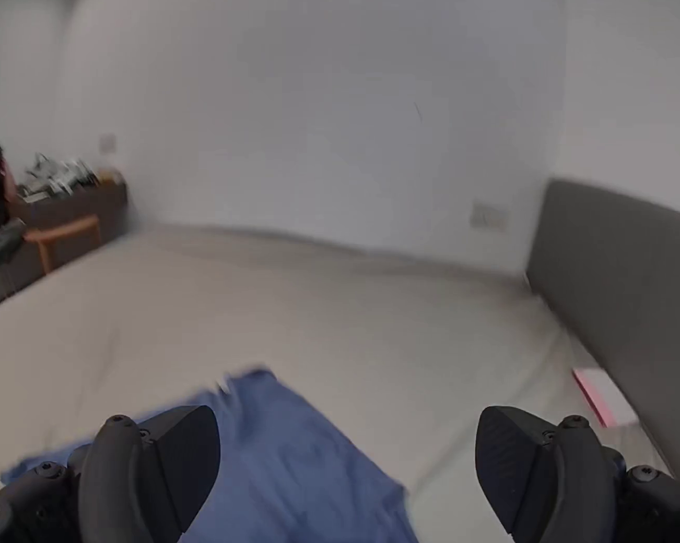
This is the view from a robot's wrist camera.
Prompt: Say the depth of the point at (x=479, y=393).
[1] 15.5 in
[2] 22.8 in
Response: [2]

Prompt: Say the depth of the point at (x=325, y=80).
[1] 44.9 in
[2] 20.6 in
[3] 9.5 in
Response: [1]

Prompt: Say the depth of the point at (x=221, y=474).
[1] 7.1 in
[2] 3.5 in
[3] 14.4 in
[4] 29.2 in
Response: [3]

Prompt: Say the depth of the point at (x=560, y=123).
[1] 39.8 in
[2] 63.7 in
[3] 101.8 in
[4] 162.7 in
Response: [1]

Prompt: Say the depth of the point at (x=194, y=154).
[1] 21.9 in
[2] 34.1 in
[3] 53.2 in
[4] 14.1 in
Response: [3]

